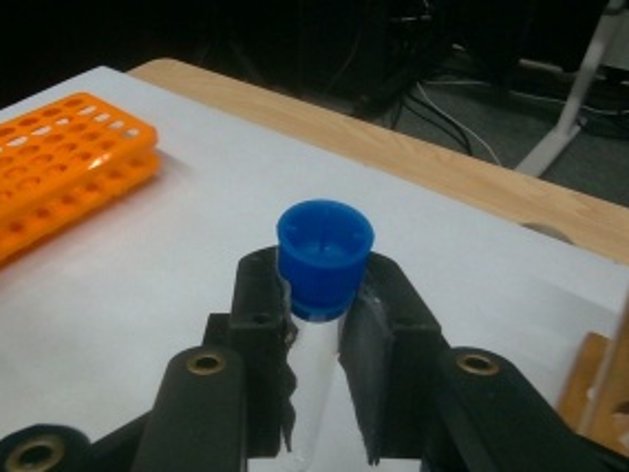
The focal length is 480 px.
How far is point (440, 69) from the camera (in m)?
1.944
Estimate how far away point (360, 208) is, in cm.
38.4
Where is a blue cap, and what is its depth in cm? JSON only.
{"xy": [323, 230], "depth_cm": 7.4}
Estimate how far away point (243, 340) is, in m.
0.068
